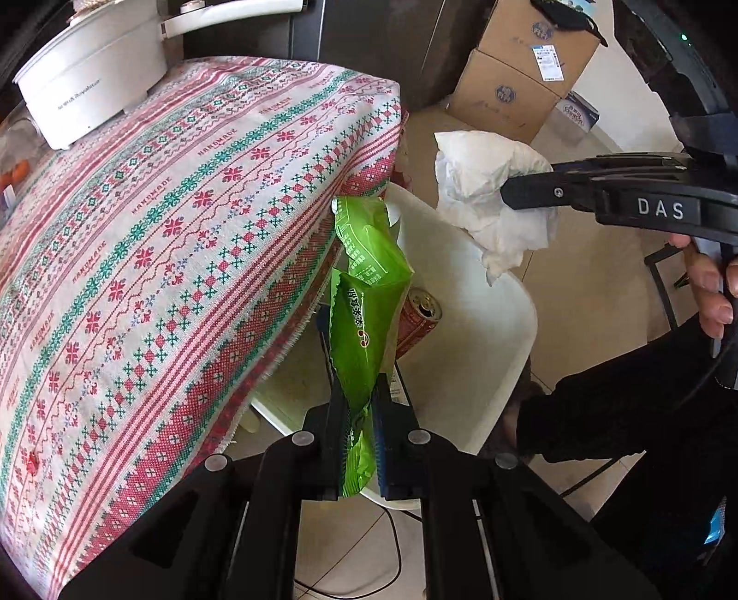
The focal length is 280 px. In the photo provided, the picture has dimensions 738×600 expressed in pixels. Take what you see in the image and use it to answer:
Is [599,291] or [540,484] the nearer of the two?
[540,484]

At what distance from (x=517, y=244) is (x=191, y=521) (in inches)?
7.15

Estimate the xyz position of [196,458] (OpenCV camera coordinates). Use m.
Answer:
(-0.098, 0.087, 0.131)

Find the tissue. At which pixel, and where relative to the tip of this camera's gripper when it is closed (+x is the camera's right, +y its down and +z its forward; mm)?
(488, 184), offset (65, -99, -9)

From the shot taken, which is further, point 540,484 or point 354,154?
point 354,154

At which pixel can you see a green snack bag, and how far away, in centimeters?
(369,295), 11.6 centimeters

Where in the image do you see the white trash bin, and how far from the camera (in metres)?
[498, 350], 0.261 metres

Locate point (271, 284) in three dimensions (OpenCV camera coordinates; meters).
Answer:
(-0.053, -0.016, 0.162)

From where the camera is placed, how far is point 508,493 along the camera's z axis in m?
0.05

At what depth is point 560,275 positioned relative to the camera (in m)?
0.66

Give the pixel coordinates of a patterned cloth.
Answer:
(161, 221)

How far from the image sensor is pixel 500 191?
0.13 m

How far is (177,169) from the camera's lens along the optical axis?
17.5 cm

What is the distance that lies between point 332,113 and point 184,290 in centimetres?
18.9

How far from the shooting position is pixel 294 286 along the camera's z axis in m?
0.18

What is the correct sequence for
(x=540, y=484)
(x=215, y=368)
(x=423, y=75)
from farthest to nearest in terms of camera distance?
(x=423, y=75), (x=215, y=368), (x=540, y=484)

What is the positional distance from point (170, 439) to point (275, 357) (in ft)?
0.28

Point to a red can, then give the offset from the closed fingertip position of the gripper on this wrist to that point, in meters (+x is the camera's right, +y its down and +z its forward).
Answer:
(417, 318), offset (0.065, -0.027, 0.190)

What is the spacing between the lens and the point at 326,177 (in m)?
0.18

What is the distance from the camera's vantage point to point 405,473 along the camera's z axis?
6.9 centimetres

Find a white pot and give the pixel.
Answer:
(92, 78)

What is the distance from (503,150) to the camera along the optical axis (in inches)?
4.62

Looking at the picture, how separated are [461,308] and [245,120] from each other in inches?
11.76
